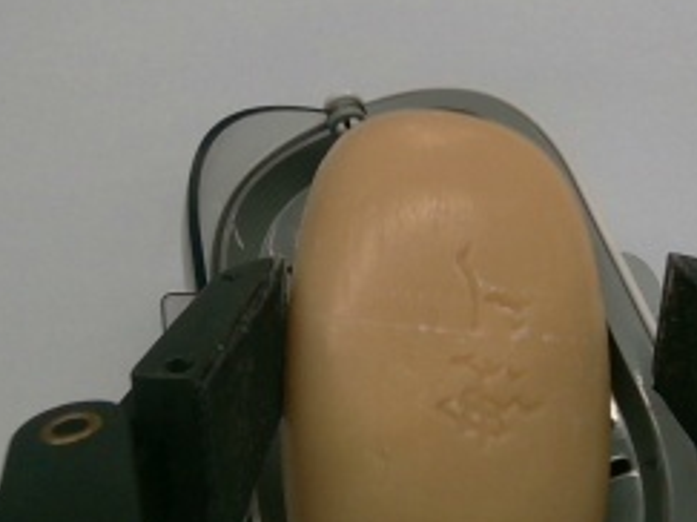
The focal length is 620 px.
In camera coordinates, the point at <210, 486> has a depth of 67 mm.
The 3D distance between the point at <506, 30> and the point at <150, 451> comes to 204 mm.
The depth gap between the point at <196, 414> and the farther point at <18, 87> is 160 mm.
The distance from the camera to the point at <506, 30> is 223 mm.
